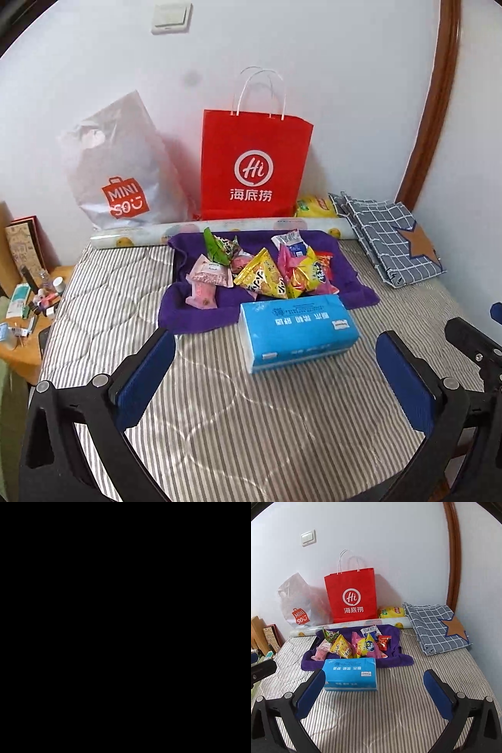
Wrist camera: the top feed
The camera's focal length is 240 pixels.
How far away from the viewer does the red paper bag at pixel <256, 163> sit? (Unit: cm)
49.4 cm
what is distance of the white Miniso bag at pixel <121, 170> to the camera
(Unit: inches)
15.5 in
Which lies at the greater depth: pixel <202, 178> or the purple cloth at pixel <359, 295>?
pixel <202, 178>
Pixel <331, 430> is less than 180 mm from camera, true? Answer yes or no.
no
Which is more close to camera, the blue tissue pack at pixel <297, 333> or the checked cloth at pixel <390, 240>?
the blue tissue pack
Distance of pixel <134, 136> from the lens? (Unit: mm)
359 mm
